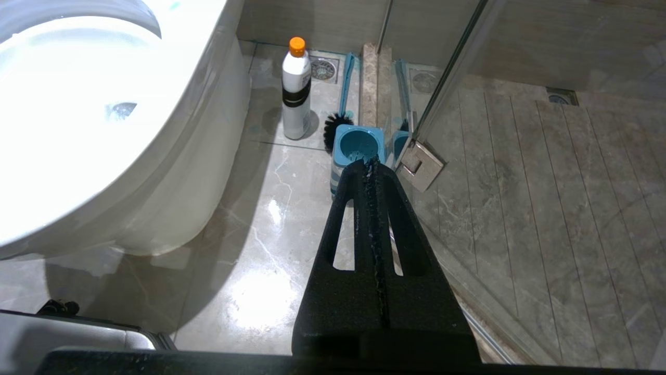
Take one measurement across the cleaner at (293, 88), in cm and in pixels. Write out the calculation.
True size ~ 6.2 cm
Endpoints: (282, 88), (310, 88)
Size in the image = 310 - 282 = 28 px
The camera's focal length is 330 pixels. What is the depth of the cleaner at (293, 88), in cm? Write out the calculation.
Distance from the camera = focal length * true size / size in the image = 330 * 6.2 / 28 = 73.1 cm
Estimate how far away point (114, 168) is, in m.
0.36
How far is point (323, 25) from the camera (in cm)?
93.1
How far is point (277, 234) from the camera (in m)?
0.75
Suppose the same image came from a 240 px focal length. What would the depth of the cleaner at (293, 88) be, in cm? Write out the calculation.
Distance from the camera = focal length * true size / size in the image = 240 * 6.2 / 28 = 53.1 cm
